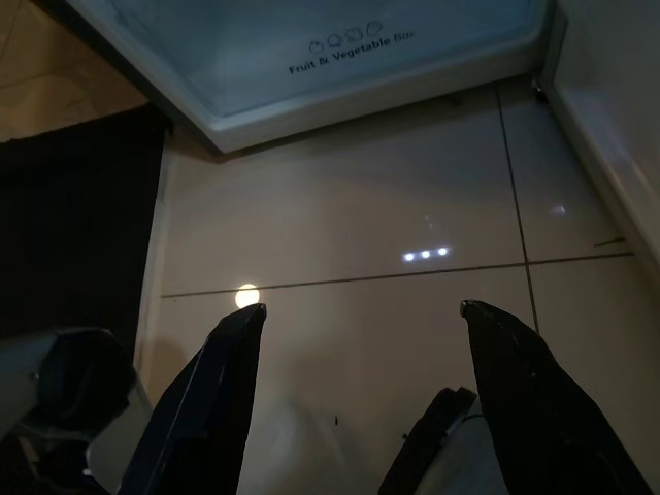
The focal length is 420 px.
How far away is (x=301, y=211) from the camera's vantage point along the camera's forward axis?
25.58 inches

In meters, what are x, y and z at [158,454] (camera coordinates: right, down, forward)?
(-0.027, 0.033, 0.065)

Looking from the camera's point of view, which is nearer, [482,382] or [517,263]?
[482,382]

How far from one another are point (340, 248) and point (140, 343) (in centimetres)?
35.8

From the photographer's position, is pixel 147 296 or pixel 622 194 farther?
pixel 147 296

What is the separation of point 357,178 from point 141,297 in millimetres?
407

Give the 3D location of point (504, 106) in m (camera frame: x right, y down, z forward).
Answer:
(0.248, -0.189, 0.595)

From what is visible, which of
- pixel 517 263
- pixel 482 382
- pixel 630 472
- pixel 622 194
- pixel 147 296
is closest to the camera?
pixel 630 472

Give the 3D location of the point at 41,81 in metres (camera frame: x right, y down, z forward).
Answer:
(-0.685, -0.373, 0.989)

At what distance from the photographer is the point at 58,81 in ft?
3.18

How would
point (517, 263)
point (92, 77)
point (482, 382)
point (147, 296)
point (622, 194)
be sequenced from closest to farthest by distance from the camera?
1. point (482, 382)
2. point (622, 194)
3. point (517, 263)
4. point (147, 296)
5. point (92, 77)

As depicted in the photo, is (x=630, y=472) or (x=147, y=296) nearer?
(x=630, y=472)

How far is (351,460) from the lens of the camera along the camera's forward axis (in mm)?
498

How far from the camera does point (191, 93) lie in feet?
1.96

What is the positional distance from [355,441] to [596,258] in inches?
14.10

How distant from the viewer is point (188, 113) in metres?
0.62

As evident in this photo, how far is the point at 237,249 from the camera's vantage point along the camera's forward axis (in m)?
0.67

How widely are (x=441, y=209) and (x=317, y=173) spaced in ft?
0.68

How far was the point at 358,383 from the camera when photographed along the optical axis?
0.53 m

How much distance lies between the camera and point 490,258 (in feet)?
1.73

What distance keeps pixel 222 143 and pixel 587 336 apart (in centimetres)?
57.8

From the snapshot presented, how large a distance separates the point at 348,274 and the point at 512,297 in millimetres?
213

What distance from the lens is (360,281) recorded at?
57.7 centimetres
